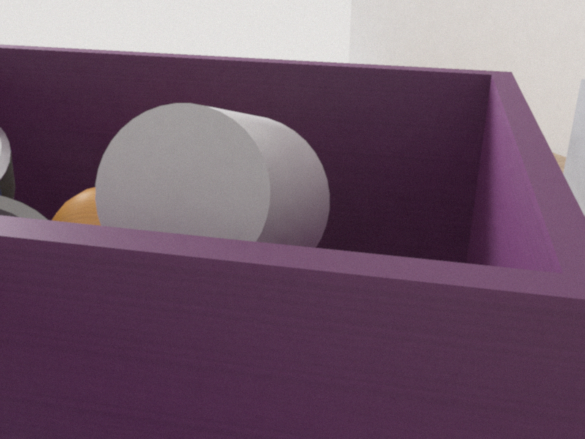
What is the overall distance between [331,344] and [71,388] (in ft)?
0.247

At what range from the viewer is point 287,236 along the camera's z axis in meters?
0.261

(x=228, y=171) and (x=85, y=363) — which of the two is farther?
(x=228, y=171)

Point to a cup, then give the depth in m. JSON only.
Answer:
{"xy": [213, 178], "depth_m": 0.223}

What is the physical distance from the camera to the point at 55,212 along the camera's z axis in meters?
0.460

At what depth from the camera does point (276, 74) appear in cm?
39.2

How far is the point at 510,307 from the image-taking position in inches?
5.84

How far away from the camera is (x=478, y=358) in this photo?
0.155m

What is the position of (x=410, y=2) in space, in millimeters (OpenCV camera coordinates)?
(839, -1541, 4772)

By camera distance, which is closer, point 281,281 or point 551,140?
point 281,281

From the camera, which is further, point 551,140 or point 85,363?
point 551,140

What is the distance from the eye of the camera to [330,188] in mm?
413

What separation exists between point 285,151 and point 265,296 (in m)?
0.111

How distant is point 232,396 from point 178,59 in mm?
272

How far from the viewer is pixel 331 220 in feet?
1.382

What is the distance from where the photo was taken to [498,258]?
0.269 meters

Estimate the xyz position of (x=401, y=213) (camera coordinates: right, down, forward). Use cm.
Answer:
(6.6, -0.4, 41.0)

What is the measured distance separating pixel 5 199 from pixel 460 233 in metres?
0.255
